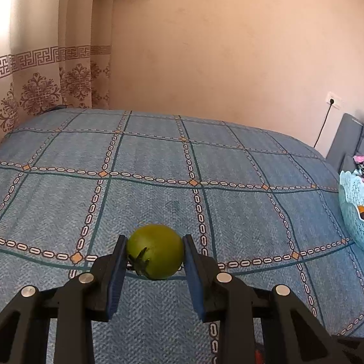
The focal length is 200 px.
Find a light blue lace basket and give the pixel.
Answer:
(356, 235)

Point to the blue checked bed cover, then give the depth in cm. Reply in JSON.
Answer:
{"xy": [157, 170], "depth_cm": 28.4}

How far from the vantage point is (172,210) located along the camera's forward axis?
232mm

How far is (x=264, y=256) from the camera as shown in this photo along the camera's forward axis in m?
0.204

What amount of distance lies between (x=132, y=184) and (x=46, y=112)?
387 millimetres

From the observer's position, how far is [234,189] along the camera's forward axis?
0.947ft

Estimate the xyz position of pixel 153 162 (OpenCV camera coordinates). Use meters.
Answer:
(-0.045, -0.031, 0.300)

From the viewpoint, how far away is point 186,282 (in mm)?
165

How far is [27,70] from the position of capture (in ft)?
1.126

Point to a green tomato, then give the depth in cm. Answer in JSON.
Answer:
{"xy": [156, 251], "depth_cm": 10.0}

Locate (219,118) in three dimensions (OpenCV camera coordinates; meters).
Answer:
(0.237, -0.385, 1.156)

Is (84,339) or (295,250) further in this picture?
(295,250)

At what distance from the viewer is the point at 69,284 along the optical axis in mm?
64

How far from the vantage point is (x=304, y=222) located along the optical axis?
0.258 metres

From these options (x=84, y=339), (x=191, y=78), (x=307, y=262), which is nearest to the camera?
(x=84, y=339)

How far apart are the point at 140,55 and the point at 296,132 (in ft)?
3.714

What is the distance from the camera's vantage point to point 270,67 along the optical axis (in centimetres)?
96.1

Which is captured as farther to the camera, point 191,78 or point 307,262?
point 191,78

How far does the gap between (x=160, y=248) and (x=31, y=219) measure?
0.549 feet

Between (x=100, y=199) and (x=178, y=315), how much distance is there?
0.504 ft

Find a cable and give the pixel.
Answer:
(332, 101)
